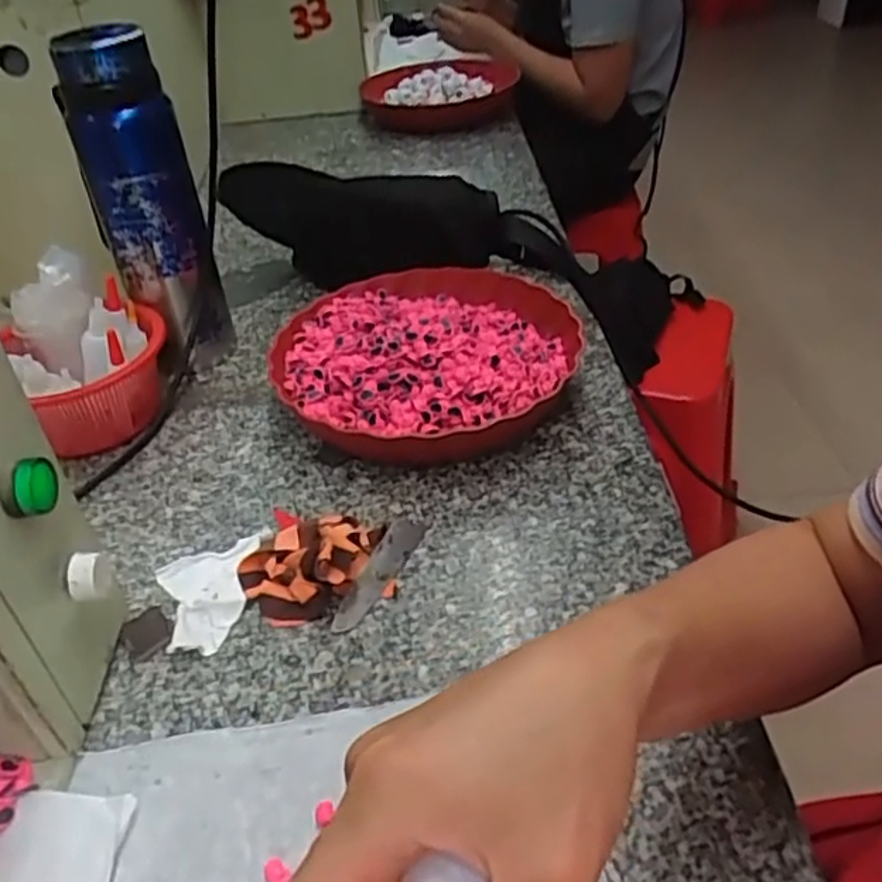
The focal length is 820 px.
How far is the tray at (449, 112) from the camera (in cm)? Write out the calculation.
Edges: (359, 94), (519, 77)
Real span ≈ 24.7 cm
Span in pixels = √((519 - 359)² + (94 - 77)²) = 161 px
Distance from the camera = focal length × real span / span in pixels = 820 × 24.7 / 161 = 125.8 cm
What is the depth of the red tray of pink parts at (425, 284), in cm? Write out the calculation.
Edges: (267, 364), (578, 364)
Real span ≈ 25.0 cm
Span in pixels = 578 - 267 = 311 px
Distance from the camera = focal length × real span / span in pixels = 820 × 25.0 / 311 = 65.9 cm
